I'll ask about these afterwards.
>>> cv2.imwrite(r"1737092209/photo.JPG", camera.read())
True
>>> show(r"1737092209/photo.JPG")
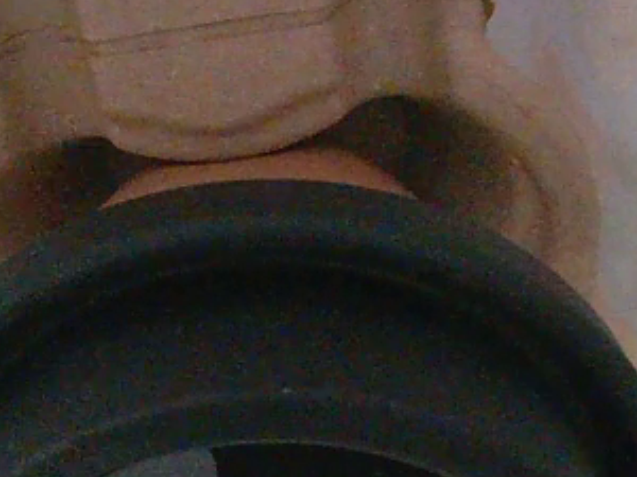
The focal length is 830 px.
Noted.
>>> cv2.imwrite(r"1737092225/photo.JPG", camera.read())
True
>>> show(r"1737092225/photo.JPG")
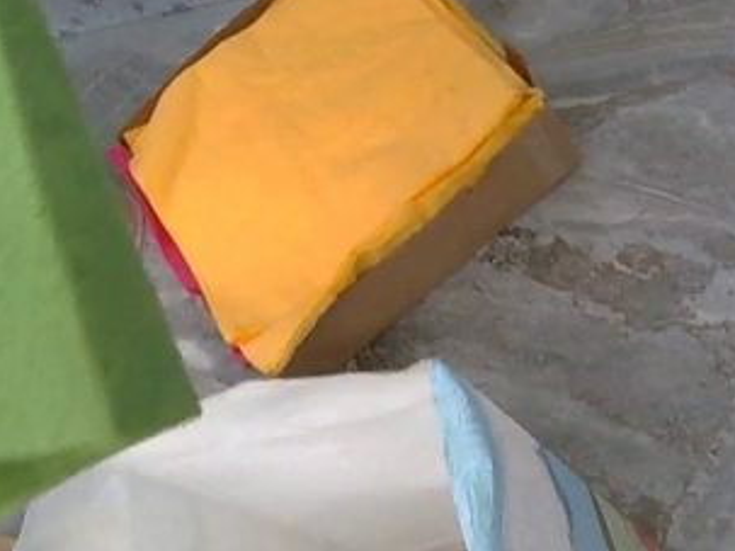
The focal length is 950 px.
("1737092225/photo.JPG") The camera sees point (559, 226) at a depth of 507 millimetres.
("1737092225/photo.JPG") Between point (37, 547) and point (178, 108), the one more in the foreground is point (37, 547).
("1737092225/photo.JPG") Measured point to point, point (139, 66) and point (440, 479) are 524 millimetres apart.
